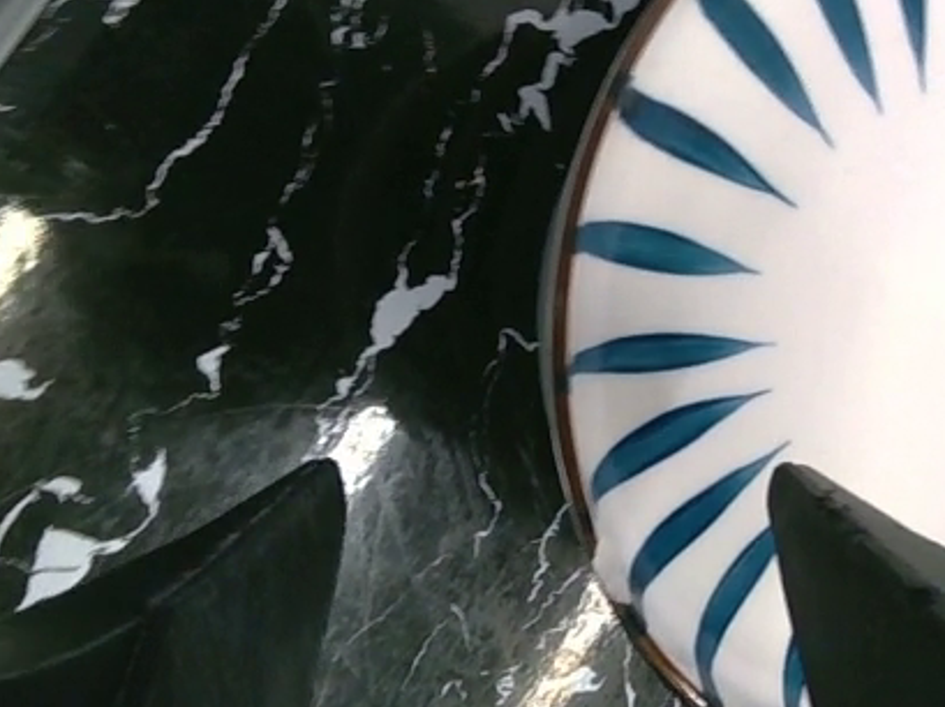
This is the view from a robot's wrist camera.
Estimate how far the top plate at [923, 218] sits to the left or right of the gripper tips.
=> right by 0.08 metres
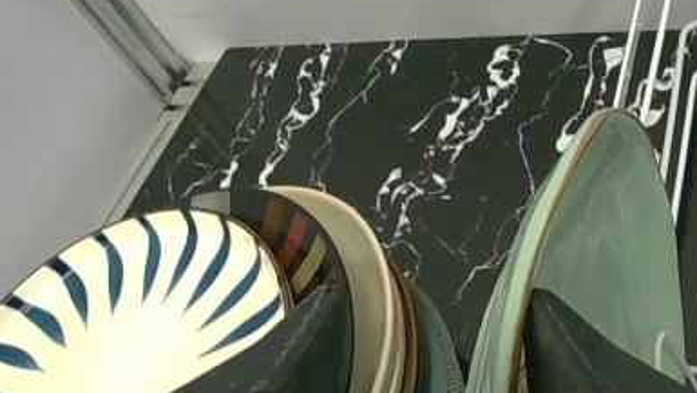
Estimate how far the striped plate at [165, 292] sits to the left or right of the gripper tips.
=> left by 0.13 metres
